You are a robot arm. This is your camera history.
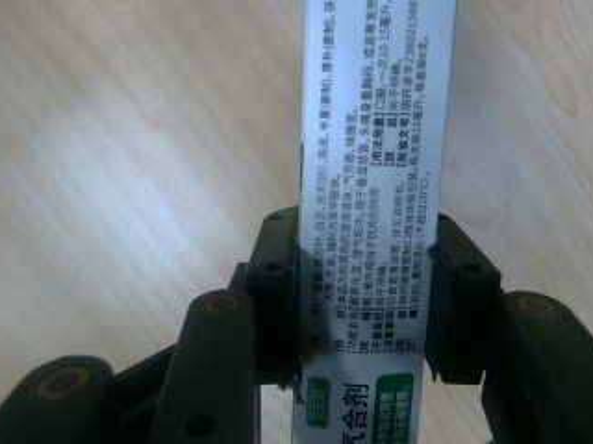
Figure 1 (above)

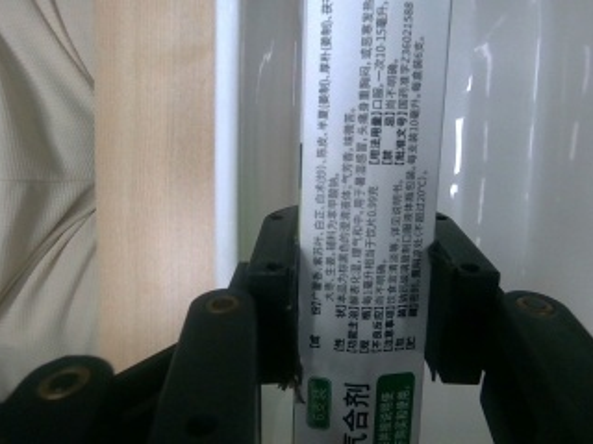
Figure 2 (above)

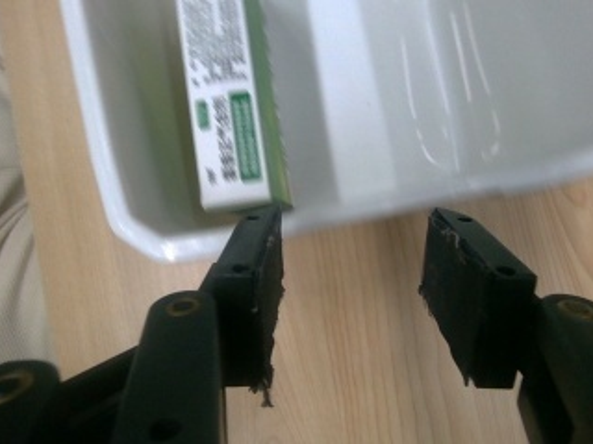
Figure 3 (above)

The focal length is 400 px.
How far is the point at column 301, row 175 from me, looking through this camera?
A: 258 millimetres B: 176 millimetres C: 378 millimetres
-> A
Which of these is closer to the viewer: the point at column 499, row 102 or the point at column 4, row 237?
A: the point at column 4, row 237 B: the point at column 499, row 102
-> B
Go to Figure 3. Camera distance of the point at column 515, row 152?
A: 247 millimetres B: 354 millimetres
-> A
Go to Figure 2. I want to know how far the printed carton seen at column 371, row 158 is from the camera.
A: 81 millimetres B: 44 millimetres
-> A
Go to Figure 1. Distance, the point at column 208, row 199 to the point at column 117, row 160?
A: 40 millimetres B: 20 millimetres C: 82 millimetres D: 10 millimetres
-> A
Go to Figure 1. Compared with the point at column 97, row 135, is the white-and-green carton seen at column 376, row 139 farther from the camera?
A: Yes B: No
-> B
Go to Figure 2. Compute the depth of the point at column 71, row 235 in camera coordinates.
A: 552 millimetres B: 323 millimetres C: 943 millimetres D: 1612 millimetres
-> B
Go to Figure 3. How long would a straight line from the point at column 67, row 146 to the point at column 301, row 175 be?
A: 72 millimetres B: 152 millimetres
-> B
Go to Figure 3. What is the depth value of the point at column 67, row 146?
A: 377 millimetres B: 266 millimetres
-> B
